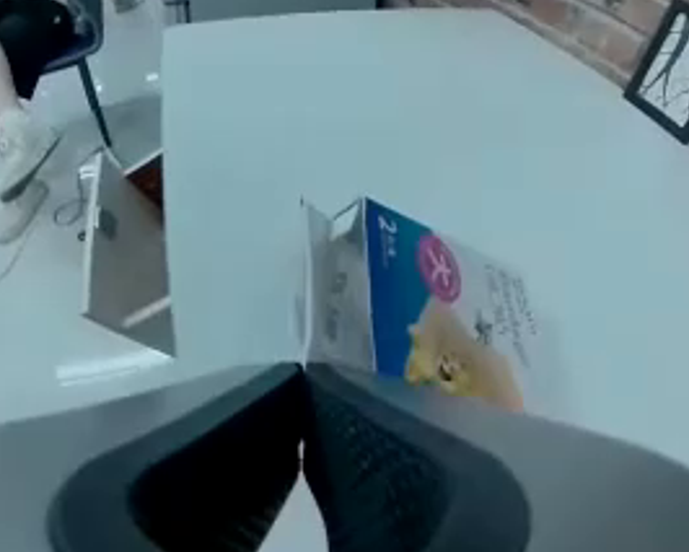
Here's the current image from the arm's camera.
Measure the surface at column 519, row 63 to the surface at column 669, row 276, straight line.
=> 36.4 cm
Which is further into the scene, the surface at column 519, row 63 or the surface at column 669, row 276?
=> the surface at column 519, row 63
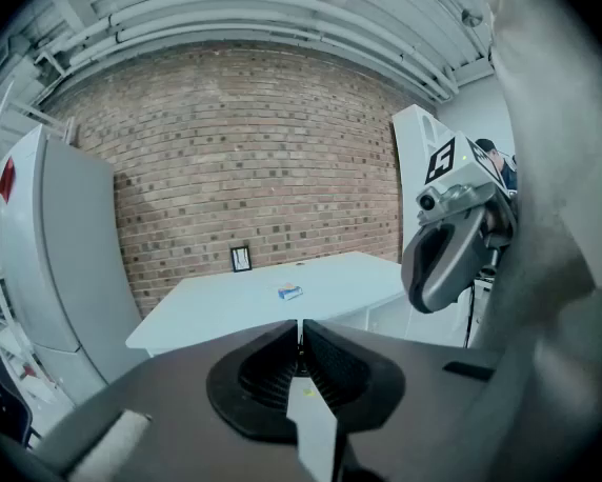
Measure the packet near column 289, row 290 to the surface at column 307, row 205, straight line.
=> 63.2 cm
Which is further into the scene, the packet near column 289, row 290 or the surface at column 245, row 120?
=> the surface at column 245, row 120
